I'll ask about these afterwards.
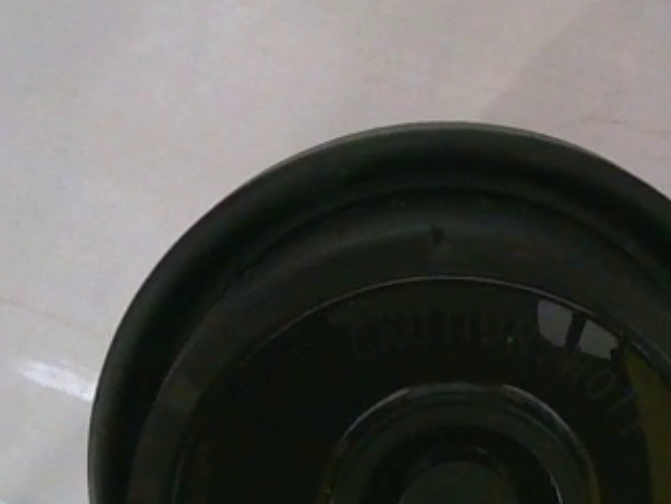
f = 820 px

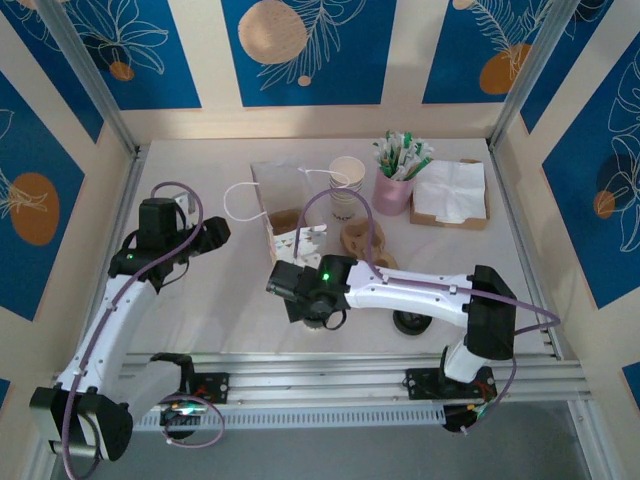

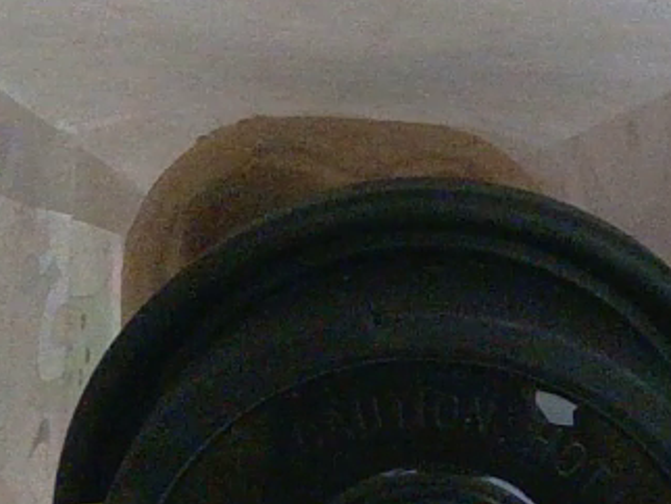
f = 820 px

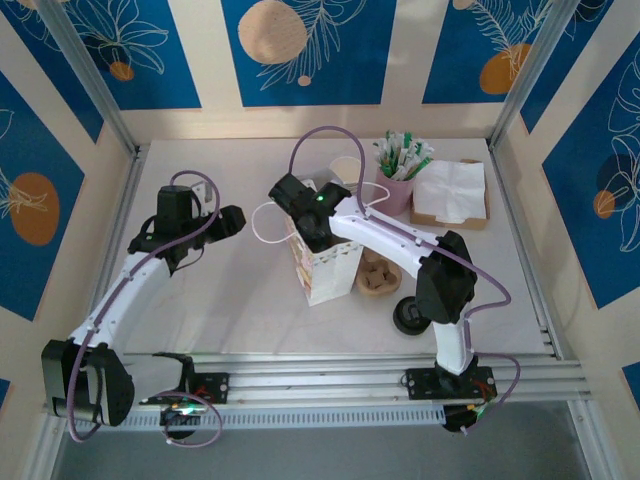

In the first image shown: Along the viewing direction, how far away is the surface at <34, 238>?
217 mm from the camera.

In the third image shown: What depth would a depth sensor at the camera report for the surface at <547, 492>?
It's about 76 mm away.

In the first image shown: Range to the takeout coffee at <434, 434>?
Maybe 87 mm.

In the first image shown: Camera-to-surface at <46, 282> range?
Depth: 218 mm.

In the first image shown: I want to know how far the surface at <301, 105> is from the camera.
That's 205 mm.

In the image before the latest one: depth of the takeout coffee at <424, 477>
75 mm.

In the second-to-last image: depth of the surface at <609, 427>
Somewhere near 74 mm.

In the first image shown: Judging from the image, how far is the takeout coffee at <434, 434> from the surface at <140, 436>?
I'd say 32 mm.

